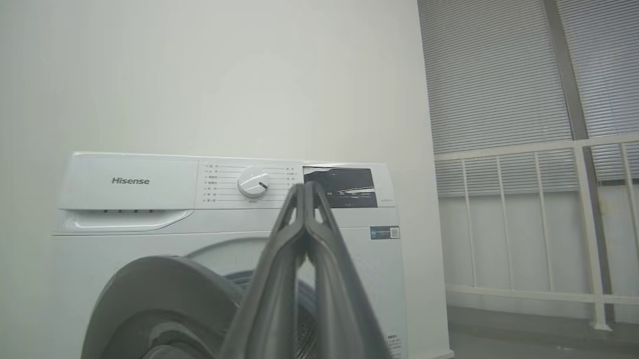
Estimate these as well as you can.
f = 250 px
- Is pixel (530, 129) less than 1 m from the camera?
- no
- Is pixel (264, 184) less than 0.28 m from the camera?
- no
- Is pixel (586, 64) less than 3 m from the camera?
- yes
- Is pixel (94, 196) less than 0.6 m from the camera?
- yes
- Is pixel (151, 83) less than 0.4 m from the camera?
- no
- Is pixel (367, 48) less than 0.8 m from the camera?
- no
